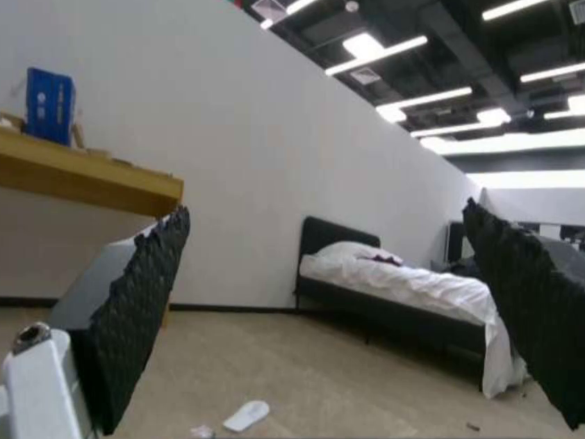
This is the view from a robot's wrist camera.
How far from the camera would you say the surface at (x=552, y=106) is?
6.751 m

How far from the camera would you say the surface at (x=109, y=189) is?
2.360 m

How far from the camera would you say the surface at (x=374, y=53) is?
6.396 m

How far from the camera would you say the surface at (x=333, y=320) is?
3.713 m

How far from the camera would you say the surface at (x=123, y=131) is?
2.509 m

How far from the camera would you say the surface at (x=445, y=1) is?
5.042 m

